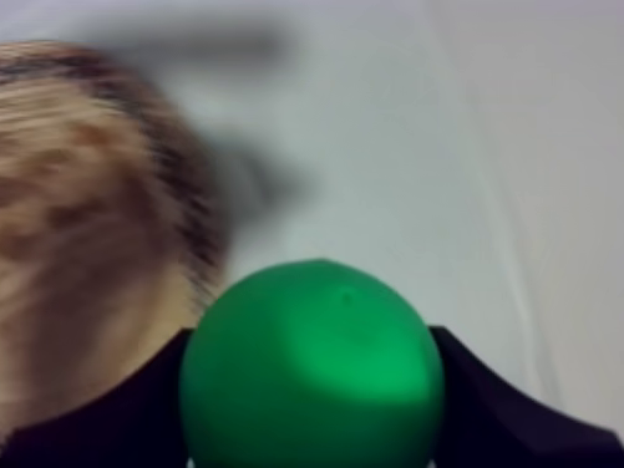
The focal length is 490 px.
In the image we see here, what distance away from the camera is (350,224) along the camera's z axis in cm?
37.4

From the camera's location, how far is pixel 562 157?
35.8cm

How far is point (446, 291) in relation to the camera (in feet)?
1.353

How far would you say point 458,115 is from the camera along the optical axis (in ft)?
1.314

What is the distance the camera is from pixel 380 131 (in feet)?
1.234

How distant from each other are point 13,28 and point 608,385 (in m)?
0.623

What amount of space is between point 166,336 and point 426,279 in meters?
0.217

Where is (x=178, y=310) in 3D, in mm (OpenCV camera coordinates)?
(-92, 53, 324)

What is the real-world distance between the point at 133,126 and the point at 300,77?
0.418ft

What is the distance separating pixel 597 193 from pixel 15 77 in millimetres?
445

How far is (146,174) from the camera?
31.3 centimetres

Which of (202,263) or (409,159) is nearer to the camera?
(202,263)

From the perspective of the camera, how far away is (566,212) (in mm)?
379

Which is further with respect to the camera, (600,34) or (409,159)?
(409,159)

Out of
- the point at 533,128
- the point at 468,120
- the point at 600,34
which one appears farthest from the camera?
the point at 468,120

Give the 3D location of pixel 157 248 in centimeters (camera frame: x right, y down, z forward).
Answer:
(-10.5, 1.0, 31.9)

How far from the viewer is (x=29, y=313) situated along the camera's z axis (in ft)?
0.956
